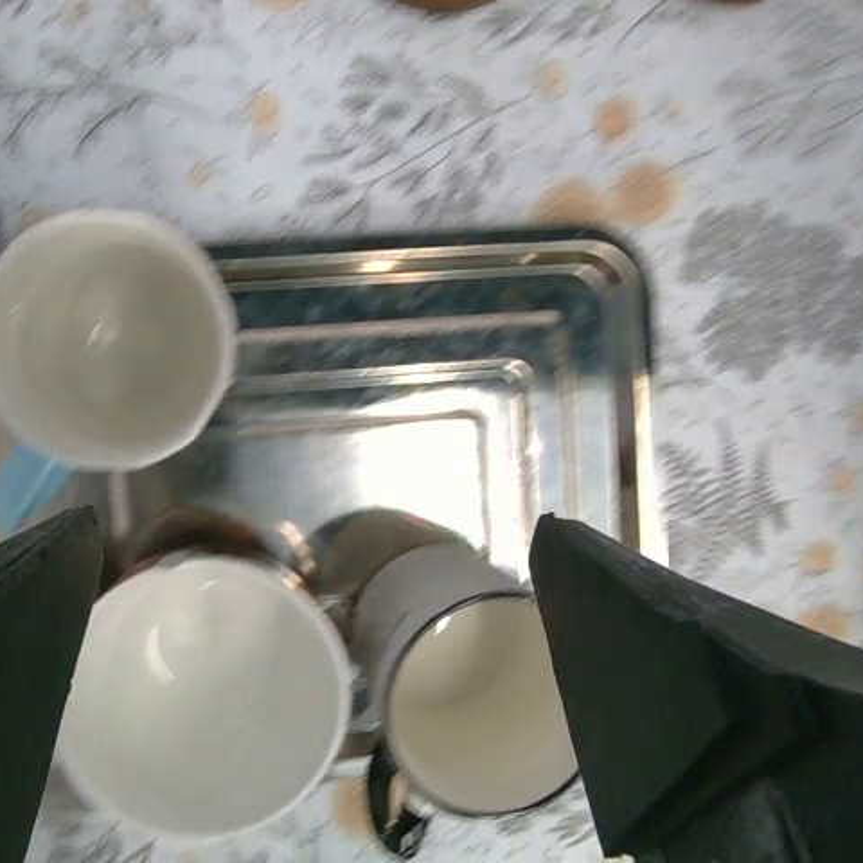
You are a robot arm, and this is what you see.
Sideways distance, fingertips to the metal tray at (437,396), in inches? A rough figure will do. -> Right by 2 inches
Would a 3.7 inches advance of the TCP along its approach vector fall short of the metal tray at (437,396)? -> Yes
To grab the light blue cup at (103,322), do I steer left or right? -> Left
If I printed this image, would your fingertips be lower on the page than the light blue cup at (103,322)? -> Yes
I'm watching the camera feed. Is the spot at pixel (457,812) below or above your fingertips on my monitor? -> Below
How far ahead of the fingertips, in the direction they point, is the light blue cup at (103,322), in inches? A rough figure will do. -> 7 inches
